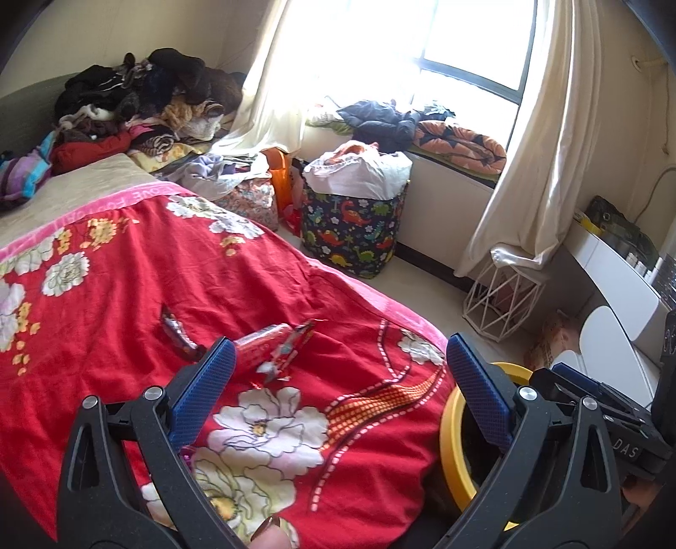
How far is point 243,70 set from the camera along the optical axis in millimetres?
1466

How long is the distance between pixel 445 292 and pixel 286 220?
3.560 ft

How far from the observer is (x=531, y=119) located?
799 millimetres

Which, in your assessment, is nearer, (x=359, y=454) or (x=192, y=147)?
(x=359, y=454)

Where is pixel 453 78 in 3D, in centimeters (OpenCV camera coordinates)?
(93.1, -153.4, 152.5)

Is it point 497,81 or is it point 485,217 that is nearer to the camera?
point 485,217

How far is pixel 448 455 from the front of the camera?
0.631 feet

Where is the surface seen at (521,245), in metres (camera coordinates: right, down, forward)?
(0.937, -0.122, 1.083)

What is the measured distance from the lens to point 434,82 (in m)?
1.621

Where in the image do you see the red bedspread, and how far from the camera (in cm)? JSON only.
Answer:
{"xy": [211, 295], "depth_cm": 31.3}

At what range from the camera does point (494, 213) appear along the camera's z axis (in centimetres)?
108.4

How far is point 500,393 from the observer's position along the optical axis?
0.068m

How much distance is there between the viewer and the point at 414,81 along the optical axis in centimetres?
168.2

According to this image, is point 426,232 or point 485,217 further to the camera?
point 426,232

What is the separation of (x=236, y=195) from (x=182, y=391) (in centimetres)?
130.5

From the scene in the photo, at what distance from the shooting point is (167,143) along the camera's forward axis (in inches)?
45.90

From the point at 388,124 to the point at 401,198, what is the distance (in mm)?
471

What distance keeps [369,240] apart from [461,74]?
166.2 centimetres
